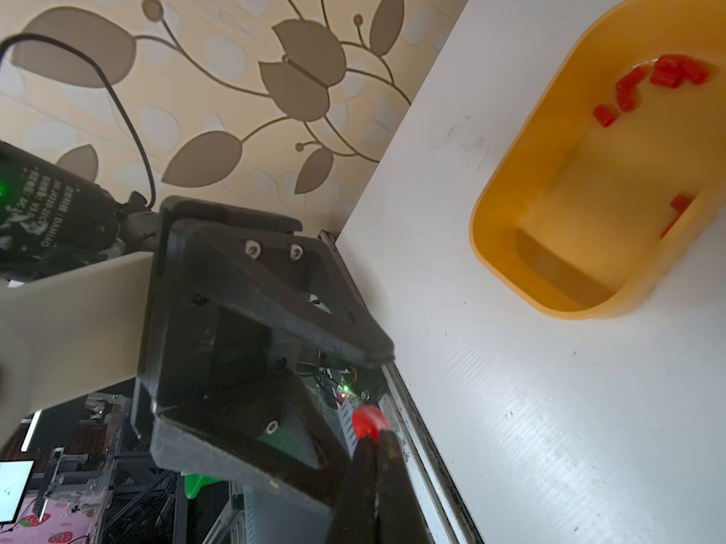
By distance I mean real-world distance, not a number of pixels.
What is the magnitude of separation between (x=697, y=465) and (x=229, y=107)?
0.70 metres

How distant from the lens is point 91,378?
0.14 meters

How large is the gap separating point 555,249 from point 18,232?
0.40 meters

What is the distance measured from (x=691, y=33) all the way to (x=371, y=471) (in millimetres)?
397

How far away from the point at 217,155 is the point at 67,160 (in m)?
0.23

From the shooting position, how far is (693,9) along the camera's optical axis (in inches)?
9.78

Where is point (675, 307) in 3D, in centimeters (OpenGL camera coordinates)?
(23.9, -2.5, -25.1)

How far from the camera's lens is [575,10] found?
1.246 feet

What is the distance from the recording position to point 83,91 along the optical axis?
0.52 meters

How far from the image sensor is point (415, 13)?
60.4 cm

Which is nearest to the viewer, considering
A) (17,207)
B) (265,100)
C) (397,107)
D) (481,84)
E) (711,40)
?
(17,207)

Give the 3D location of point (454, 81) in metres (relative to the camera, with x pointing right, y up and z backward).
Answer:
(0.147, 0.285, -0.527)

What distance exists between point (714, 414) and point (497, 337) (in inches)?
6.74

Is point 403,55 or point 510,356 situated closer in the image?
point 510,356

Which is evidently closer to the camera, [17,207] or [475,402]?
[17,207]

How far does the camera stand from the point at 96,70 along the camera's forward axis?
0.51 metres

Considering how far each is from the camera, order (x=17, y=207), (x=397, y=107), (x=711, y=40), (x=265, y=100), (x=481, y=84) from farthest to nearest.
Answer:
1. (x=397, y=107)
2. (x=265, y=100)
3. (x=481, y=84)
4. (x=711, y=40)
5. (x=17, y=207)

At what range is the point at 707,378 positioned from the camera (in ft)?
0.75

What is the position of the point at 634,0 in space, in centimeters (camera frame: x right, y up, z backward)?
(22.4, 20.9, -26.6)

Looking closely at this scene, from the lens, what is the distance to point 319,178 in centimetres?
71.7

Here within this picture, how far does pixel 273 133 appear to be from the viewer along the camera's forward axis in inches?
25.07

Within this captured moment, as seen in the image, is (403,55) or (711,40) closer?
(711,40)

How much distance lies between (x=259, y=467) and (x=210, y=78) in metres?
0.60
